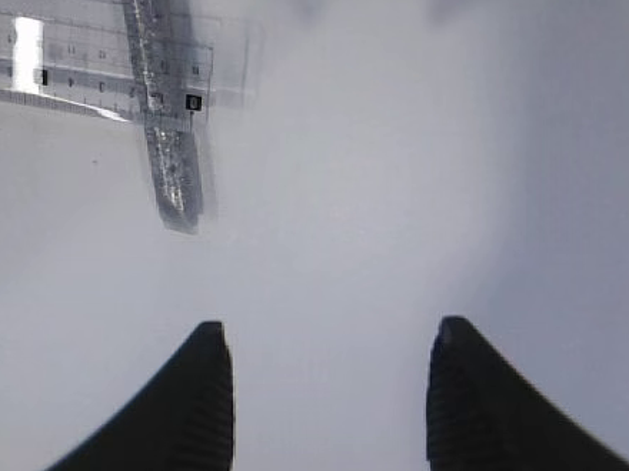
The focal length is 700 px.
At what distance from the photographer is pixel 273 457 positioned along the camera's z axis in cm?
29.9

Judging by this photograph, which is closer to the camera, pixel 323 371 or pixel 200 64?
pixel 200 64

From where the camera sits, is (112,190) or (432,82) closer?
(432,82)

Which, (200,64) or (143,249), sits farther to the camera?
(143,249)

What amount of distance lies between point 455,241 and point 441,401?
0.146 meters

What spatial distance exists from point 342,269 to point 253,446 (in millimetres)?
90

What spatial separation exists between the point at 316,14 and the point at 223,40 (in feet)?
0.106

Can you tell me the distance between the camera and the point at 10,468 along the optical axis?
0.317 meters

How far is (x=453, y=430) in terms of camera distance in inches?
4.06

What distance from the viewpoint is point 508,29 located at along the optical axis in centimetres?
22.0

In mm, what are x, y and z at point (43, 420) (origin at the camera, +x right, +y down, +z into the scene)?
(-113, 77, 304)

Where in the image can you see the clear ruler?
[30, 56]

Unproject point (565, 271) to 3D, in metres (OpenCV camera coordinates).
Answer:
(0.090, 0.013, 0.252)

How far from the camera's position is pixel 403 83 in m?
0.231

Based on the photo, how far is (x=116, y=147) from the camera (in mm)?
251

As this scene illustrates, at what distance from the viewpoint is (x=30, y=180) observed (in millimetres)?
259

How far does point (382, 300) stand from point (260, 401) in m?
0.068

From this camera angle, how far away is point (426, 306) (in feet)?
0.865
